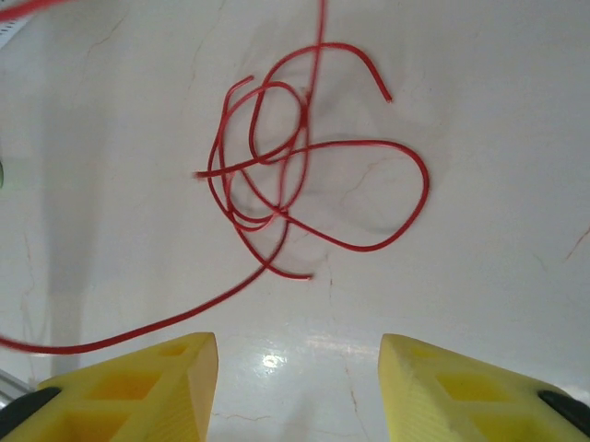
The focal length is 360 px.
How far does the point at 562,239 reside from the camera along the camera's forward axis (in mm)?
160

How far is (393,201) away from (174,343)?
149mm

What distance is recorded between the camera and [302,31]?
0.22 metres

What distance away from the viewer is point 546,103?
0.16 m

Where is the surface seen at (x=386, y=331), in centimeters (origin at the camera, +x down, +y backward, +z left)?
(6.4, -21.1, -5.5)

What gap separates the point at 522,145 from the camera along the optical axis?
0.542 feet

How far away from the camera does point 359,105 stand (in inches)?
8.15

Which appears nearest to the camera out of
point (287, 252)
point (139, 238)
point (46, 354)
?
point (287, 252)

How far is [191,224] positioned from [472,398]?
25.6 cm

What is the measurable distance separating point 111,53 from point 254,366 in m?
0.31

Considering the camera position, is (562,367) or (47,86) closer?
(562,367)

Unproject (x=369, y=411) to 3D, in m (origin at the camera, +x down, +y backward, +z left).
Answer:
(0.118, -0.222, -0.047)

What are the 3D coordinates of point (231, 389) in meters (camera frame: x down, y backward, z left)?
(0.135, -0.288, 0.049)

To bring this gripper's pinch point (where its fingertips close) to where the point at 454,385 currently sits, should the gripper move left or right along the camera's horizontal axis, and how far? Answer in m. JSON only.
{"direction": "right", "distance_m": 0.031}

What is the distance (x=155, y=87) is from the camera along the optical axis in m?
0.30

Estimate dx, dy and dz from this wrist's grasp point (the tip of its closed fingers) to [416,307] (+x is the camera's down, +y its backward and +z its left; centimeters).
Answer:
(1.4, -10.6, -6.7)

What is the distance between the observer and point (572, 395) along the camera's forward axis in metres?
0.16

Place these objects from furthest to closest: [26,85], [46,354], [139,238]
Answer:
[46,354], [26,85], [139,238]

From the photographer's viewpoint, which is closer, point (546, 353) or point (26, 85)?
point (546, 353)

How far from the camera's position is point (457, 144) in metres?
0.18

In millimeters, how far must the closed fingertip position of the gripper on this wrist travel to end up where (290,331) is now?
162

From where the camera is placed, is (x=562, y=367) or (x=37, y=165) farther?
(x=37, y=165)

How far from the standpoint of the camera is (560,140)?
0.515 feet

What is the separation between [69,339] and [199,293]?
0.852 ft

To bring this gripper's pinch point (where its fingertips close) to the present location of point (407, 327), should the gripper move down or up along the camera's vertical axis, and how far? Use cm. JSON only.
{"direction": "down", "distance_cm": 2.6}

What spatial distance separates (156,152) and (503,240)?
0.885 ft

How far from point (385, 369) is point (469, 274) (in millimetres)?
116
